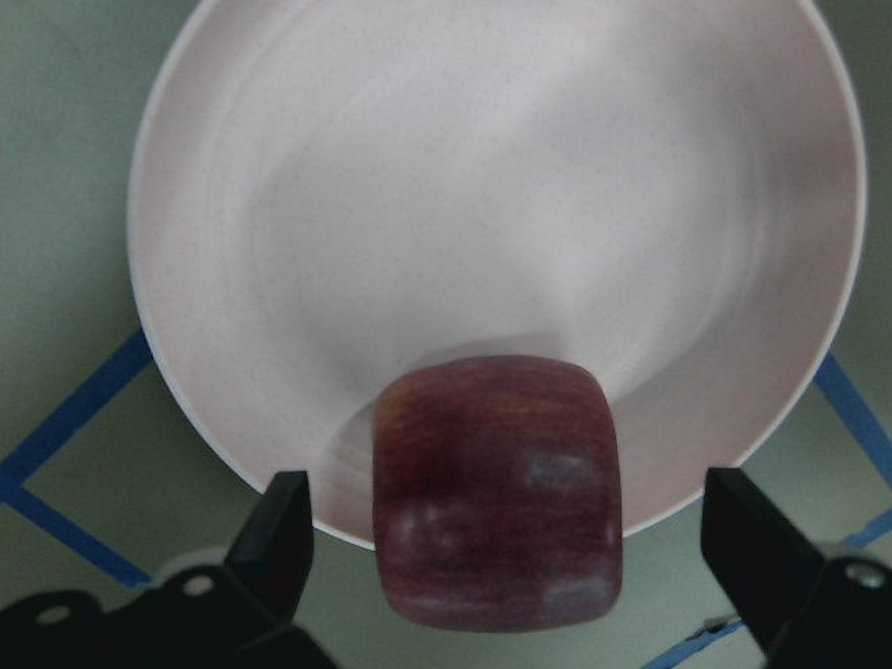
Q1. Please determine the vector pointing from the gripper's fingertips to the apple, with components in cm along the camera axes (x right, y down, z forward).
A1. (-0.3, 0.2, -0.8)

